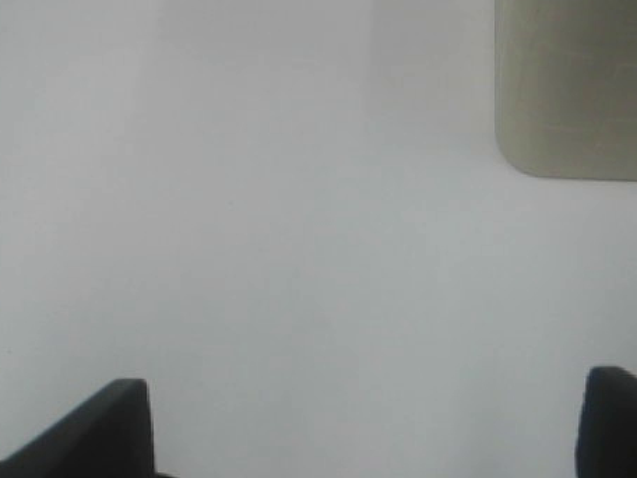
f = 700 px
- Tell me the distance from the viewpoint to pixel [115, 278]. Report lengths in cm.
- 44.4 cm.
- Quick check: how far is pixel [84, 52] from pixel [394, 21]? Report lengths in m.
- 0.226 m.
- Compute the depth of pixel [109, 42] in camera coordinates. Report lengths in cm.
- 52.4 cm.
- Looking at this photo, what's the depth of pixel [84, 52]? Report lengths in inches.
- 20.6 in.
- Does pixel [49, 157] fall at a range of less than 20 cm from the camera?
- No.
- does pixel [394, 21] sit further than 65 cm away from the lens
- No.
